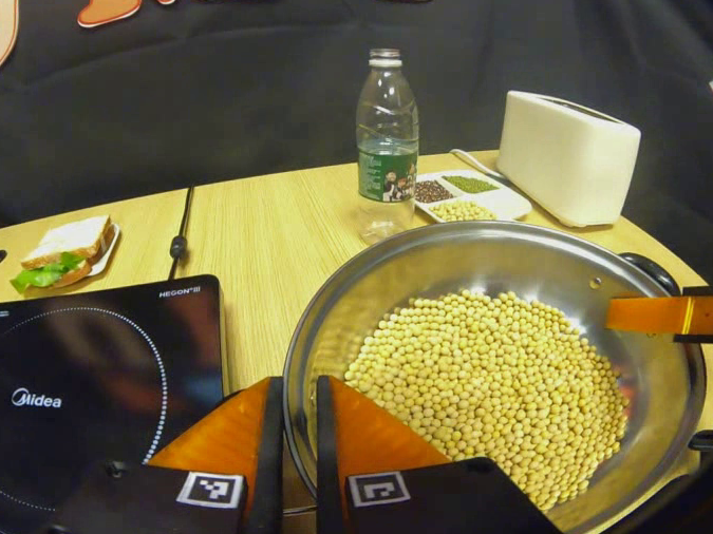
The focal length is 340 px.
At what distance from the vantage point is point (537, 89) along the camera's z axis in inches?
25.88

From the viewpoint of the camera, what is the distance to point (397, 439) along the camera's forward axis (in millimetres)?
99

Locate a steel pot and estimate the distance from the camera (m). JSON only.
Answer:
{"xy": [461, 248], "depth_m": 0.263}

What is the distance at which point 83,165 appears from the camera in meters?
0.461

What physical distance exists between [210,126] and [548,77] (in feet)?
2.725

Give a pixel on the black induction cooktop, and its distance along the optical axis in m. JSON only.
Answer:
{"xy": [70, 380], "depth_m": 0.154}

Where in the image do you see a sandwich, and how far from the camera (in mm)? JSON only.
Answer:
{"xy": [64, 253], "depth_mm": 286}

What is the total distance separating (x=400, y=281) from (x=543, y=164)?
317 mm

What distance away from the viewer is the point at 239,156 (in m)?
0.575

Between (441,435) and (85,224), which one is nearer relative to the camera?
(441,435)

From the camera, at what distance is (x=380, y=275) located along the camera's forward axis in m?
0.235

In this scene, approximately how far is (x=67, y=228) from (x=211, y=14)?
460mm

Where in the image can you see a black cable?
[180,240]

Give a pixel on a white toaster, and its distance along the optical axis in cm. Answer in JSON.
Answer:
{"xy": [571, 156], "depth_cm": 33.7}

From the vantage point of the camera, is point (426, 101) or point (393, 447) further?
point (426, 101)

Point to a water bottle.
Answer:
(387,142)

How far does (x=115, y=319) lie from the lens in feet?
0.688

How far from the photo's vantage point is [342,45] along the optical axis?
0.469 metres

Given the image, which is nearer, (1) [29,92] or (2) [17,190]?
(1) [29,92]

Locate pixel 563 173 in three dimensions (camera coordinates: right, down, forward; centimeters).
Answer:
(27.7, -12.4, 36.5)

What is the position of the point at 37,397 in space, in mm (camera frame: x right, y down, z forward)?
(-202, 111, 132)

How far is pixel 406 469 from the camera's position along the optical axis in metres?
0.083

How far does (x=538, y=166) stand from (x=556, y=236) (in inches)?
8.88
